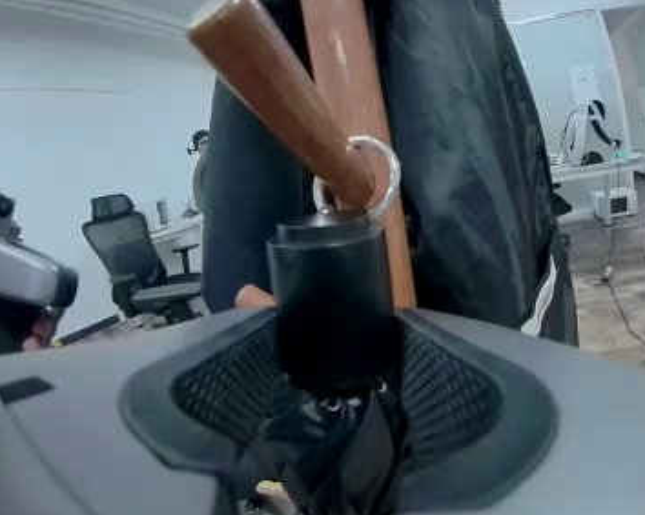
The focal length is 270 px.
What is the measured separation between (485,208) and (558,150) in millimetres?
3635

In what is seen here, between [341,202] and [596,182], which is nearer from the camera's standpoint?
[341,202]

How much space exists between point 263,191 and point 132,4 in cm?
321.9

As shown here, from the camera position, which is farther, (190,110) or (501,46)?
(190,110)

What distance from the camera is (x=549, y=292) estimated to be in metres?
0.132

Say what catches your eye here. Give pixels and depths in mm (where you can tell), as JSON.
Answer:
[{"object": "umbrella", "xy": [332, 299], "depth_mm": 89}, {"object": "short wooden peg", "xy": [281, 82]}]

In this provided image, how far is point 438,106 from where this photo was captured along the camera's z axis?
0.353ft

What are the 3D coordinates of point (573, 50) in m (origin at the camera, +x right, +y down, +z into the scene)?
(2.869, -2.150, 1.784)

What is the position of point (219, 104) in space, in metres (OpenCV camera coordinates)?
(-0.090, -0.124, 0.202)

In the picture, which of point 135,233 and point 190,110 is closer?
point 135,233

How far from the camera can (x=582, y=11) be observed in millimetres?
1490

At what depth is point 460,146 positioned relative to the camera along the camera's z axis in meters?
0.110

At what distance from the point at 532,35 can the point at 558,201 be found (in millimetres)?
2177

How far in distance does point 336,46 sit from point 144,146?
10.319ft

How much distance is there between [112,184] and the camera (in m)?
2.241

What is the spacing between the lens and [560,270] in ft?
0.475

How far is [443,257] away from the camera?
12.5 centimetres

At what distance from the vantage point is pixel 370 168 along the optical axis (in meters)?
0.104
